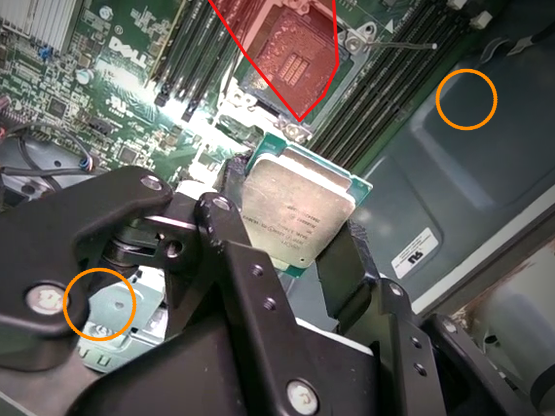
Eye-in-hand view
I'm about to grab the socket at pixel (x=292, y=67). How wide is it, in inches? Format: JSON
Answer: {"value_in": 1.9}
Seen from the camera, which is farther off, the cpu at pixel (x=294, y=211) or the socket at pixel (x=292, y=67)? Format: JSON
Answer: {"value": "socket"}
